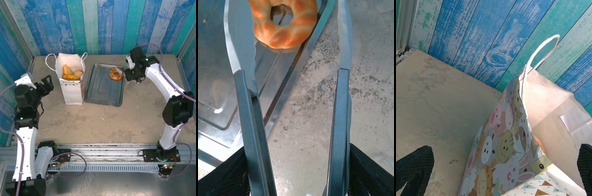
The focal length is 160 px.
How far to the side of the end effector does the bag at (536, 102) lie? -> right by 6.7 cm
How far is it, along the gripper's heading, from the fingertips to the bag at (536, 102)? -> 23.4 cm
